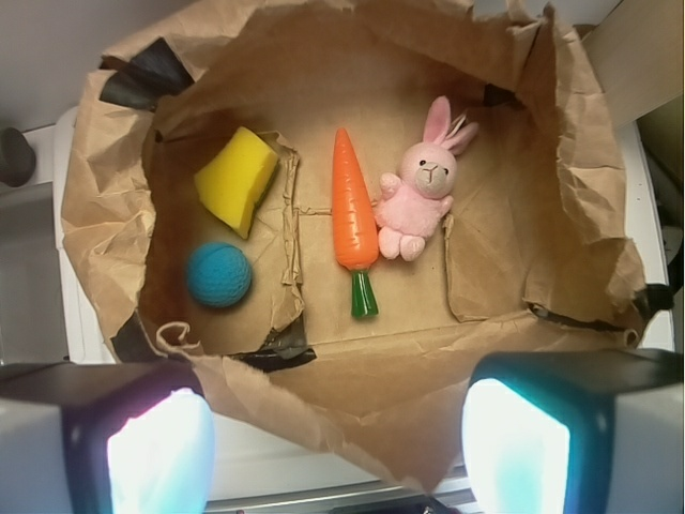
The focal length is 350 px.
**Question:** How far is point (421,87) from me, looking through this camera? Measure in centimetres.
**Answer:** 24.7 centimetres

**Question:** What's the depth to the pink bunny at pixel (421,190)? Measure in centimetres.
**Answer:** 21.6 centimetres

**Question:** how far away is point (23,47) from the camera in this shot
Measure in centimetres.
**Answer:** 19.1 centimetres

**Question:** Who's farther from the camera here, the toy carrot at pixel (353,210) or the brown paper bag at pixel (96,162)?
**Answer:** the toy carrot

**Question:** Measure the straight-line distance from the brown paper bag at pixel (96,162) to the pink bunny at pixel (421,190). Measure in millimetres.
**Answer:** 171 millimetres

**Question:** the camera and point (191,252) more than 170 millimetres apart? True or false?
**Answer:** true

